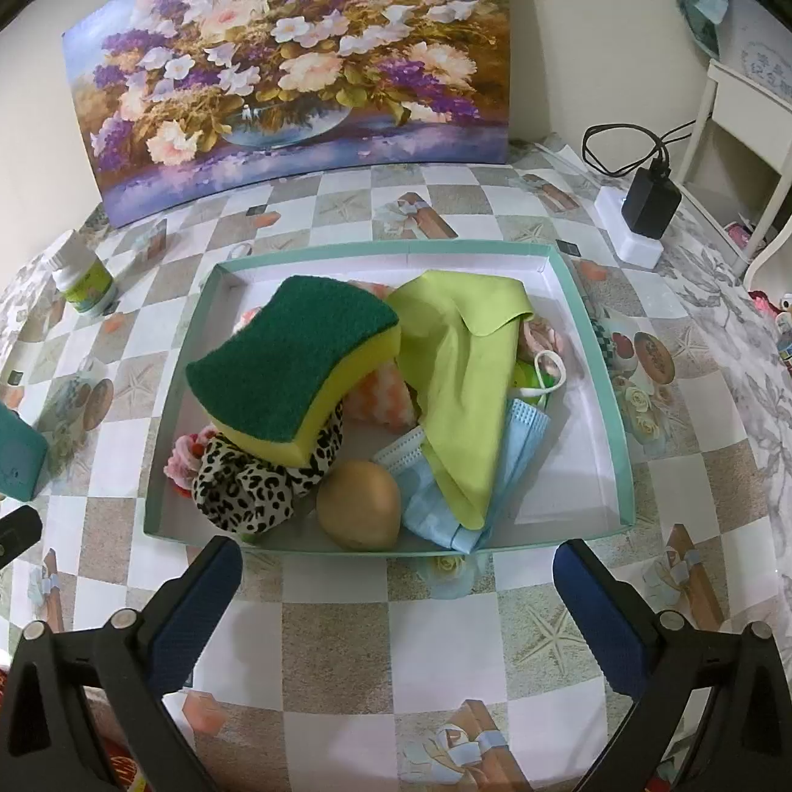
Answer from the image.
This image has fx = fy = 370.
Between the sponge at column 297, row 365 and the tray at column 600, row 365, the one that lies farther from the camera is the tray.
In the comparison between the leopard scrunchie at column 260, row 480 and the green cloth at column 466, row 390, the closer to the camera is the leopard scrunchie.
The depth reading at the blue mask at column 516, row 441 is 19 centimetres.
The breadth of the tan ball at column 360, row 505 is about 4 centimetres.
